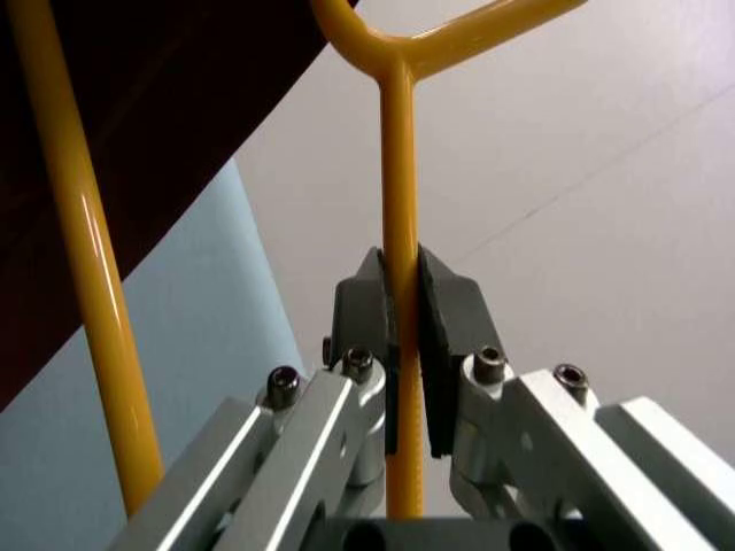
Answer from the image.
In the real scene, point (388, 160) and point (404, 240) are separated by 2.2 cm, point to point.
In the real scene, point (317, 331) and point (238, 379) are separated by 18.2 cm, point to point.
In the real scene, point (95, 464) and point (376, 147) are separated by 58.5 cm, point to point.
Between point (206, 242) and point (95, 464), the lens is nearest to point (95, 464).
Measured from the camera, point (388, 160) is 12.7 cm away.
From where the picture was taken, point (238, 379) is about 50.9 cm away.
